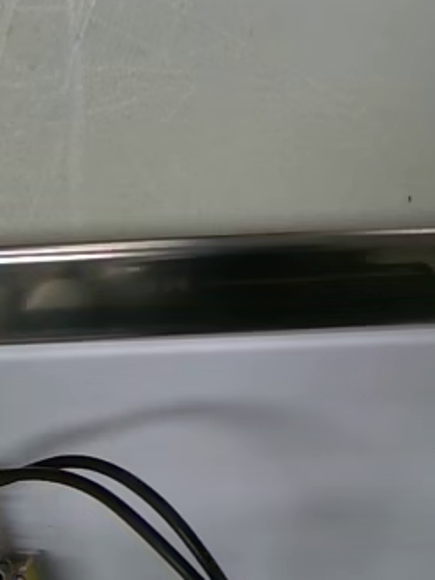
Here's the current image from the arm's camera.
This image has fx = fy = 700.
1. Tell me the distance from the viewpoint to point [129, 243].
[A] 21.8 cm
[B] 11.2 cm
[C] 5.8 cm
[B]
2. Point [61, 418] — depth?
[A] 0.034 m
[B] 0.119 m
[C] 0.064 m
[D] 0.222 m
[B]
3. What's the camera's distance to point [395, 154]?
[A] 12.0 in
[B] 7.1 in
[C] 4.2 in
[C]
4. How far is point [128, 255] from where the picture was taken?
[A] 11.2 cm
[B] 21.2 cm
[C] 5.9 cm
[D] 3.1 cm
[A]
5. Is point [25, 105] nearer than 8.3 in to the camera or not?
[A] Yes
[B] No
[A]
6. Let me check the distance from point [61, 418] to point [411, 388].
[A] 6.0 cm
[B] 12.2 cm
[A]
